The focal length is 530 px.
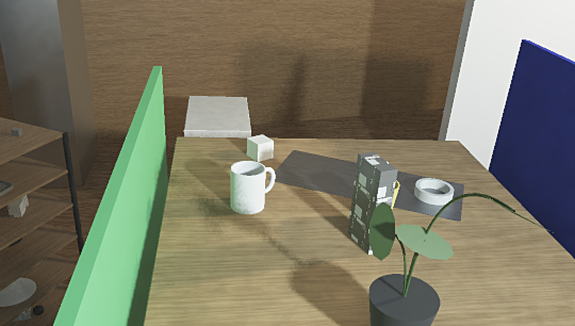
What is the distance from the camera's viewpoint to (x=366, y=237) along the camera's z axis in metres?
1.036

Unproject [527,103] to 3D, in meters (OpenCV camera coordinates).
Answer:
(0.693, -0.171, 1.469)

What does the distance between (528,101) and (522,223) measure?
1.471 feet

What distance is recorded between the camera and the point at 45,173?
2012 millimetres

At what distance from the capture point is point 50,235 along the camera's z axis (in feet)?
7.082

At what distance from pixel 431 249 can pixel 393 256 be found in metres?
0.347

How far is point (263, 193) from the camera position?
1162 millimetres

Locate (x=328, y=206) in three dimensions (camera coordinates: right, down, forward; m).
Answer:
(0.095, 0.100, 1.207)

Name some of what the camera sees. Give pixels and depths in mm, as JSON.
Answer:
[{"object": "mug", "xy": [249, 186], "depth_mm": 1128}, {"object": "cube", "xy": [260, 148], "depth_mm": 1380}, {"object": "box", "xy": [370, 194], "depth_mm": 1004}]

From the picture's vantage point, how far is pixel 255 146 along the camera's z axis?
4.543 feet

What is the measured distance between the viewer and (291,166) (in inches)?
54.31

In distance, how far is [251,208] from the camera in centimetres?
115.2

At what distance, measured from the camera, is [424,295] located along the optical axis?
783mm

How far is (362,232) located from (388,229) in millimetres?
332

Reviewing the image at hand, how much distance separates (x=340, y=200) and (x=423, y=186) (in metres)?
0.234
